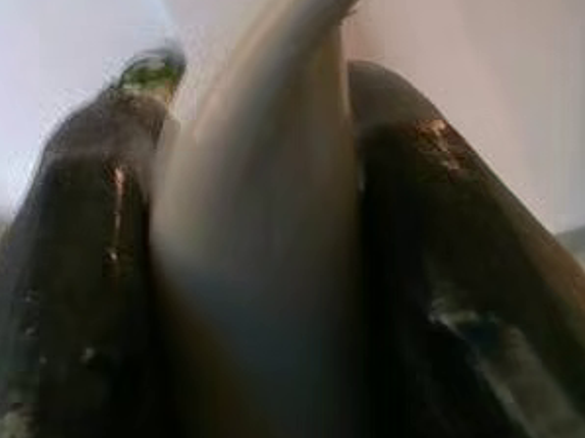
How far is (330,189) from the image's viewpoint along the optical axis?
6.4 cm

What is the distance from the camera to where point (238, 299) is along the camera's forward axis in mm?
66

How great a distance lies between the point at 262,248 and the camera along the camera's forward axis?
6.5 centimetres

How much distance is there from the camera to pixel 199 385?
0.224ft

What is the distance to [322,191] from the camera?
0.210ft

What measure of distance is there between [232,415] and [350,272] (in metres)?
0.016

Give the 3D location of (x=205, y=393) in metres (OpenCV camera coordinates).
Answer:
(-0.007, 0.014, 0.069)

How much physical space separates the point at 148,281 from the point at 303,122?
18 millimetres

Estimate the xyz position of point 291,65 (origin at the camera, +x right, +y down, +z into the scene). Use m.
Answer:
(0.000, -0.012, 0.063)

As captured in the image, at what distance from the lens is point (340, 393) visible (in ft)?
0.231

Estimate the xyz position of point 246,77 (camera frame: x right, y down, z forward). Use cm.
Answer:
(-0.4, -1.1, 6.3)

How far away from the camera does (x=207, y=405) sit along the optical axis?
69 millimetres

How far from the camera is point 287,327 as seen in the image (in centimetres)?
6.8

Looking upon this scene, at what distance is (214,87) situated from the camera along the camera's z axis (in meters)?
0.063
